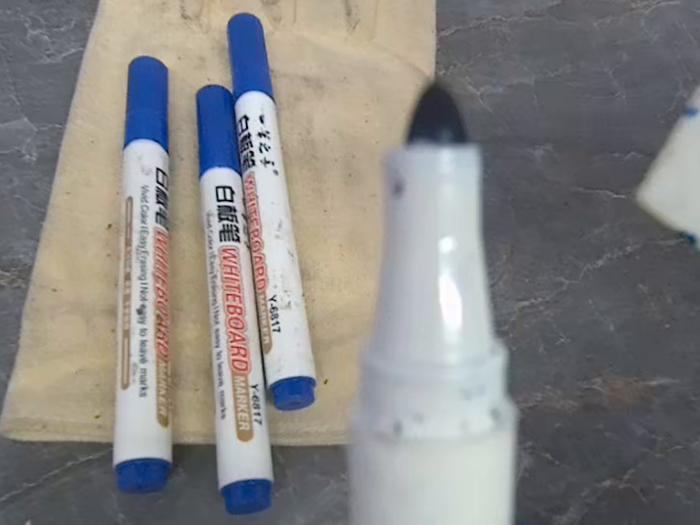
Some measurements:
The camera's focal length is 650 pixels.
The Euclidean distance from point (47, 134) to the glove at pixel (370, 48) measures 124 mm.
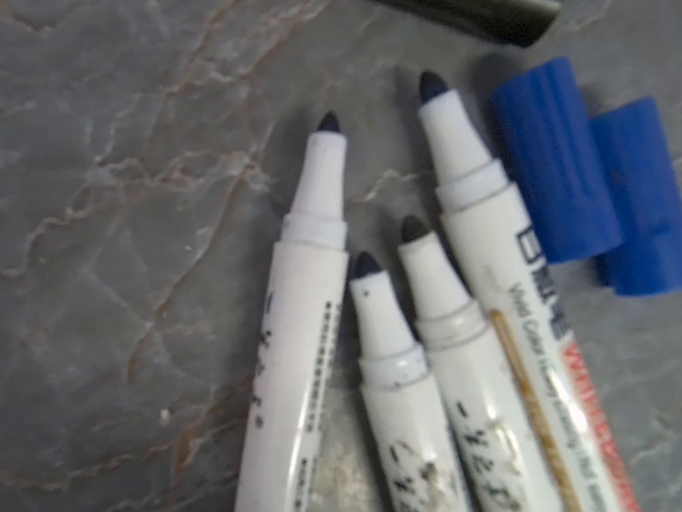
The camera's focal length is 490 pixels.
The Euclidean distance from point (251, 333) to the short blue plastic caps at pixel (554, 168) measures 63 mm.
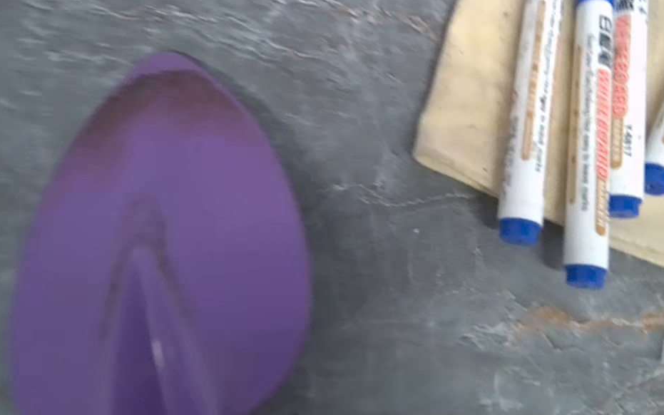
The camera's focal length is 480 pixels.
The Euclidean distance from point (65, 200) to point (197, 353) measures 54 mm.
